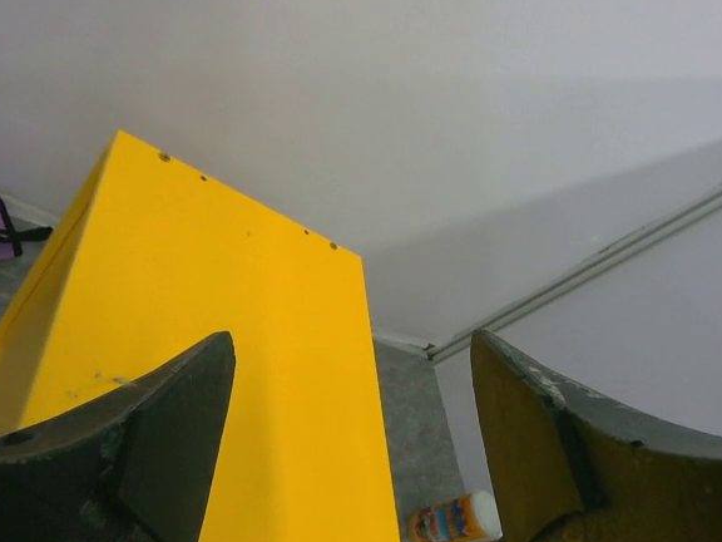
Between point x=204, y=285 and point x=118, y=451, the one more in the foreground is point x=118, y=451.
Point x=181, y=0 appears at a camera distance of 18.3 inches.
Going straight from point x=129, y=435 to point x=402, y=181 covers 25.1 inches.
Of point x=402, y=181 and point x=520, y=53, the one in front from the camera's view is point x=520, y=53.
Going straight from point x=405, y=73 to point x=181, y=0 covers 9.6 inches.
Ranking point x=129, y=435 and point x=405, y=73 by depth, the farther comes out as point x=405, y=73.
